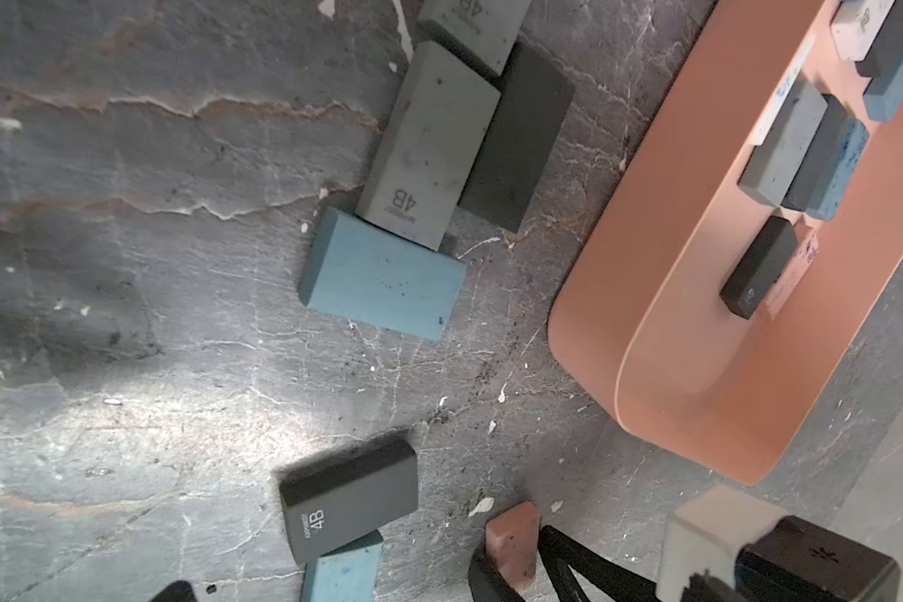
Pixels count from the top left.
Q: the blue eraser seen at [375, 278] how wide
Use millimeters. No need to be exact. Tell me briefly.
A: 24 millimeters
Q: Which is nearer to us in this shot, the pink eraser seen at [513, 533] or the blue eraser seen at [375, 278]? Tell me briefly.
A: Looks like the blue eraser.
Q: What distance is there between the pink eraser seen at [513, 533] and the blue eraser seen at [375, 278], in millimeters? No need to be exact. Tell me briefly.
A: Roughly 135 millimeters.
